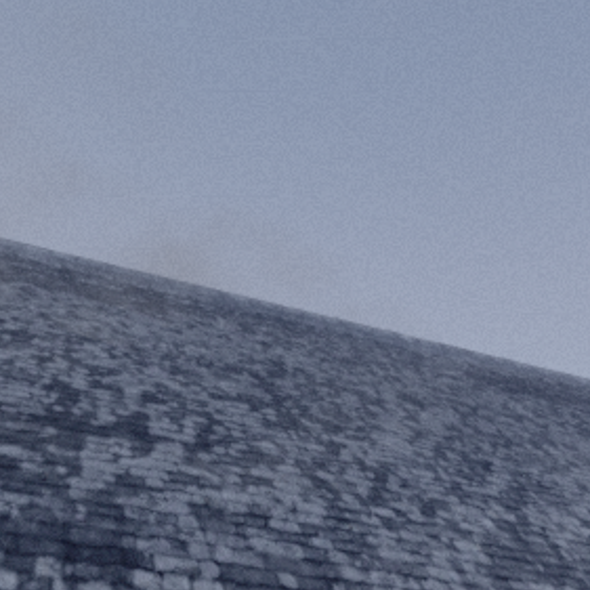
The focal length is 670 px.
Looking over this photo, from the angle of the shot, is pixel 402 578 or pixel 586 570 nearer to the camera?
pixel 402 578

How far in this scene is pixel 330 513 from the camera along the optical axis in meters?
8.61

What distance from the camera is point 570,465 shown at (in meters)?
12.7

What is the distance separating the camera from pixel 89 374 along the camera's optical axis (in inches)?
367

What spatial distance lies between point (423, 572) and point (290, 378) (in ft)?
13.6

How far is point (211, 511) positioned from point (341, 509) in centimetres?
191

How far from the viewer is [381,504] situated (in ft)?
30.3

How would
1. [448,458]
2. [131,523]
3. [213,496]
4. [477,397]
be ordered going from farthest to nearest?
[477,397], [448,458], [213,496], [131,523]

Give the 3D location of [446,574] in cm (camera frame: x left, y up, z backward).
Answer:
(-175, -344, -852)

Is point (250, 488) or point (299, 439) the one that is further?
point (299, 439)

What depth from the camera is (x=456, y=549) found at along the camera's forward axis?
357 inches

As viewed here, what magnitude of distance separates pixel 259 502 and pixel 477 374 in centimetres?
826

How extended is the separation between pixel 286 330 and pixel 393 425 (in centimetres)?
311

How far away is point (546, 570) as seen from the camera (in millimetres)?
9506

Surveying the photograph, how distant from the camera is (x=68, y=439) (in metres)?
7.77

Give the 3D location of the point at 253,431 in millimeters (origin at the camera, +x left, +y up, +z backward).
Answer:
(665, -2003, -9635)

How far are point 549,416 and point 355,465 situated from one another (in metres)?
6.14

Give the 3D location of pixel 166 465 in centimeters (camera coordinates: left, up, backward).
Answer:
(162, -215, -811)

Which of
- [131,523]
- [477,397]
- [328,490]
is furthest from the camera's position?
[477,397]

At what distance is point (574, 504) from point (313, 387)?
14.3 feet

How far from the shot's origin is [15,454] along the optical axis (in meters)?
7.16

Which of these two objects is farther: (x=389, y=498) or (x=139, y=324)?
(x=139, y=324)

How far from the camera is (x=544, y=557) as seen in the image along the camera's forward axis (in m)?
9.76
